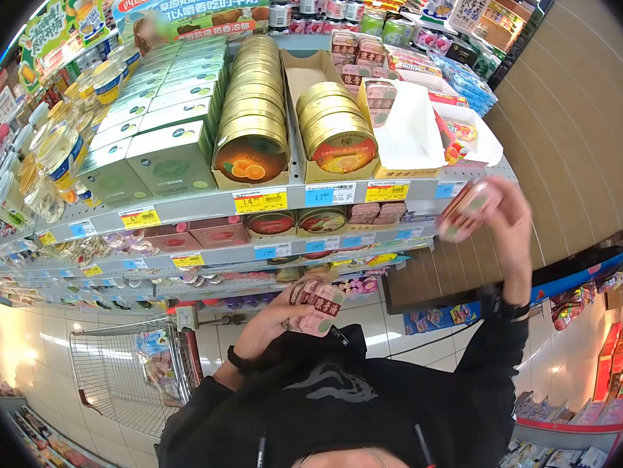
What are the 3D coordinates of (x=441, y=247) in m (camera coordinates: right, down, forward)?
(0.616, 0.063, 1.011)

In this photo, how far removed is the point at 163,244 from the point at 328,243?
37.5cm

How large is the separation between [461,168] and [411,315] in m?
1.392

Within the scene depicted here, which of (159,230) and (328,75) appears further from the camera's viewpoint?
(328,75)

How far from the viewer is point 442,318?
1153 millimetres

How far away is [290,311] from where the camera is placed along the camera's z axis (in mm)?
394

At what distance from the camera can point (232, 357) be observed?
0.409 meters

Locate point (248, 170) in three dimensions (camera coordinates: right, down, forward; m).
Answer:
(-0.085, -0.084, 0.304)

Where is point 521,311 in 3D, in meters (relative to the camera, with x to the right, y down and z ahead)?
(0.350, 0.131, 0.266)

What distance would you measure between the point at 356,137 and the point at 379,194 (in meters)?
0.137

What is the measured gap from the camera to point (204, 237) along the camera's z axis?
447 millimetres

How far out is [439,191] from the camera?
393 millimetres

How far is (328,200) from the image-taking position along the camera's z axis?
378 mm

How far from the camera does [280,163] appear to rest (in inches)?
11.99

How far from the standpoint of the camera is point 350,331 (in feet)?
1.981

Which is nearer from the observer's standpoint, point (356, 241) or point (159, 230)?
point (159, 230)

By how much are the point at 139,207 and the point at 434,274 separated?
1201 millimetres

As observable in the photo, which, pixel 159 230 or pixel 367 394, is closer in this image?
pixel 367 394

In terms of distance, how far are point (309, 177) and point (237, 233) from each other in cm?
21.8

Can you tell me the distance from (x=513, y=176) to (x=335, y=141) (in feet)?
1.632

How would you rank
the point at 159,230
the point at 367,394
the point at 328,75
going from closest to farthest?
the point at 367,394 → the point at 159,230 → the point at 328,75

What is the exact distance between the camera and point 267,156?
28.8 centimetres

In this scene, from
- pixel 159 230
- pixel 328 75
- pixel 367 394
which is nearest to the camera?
pixel 367 394
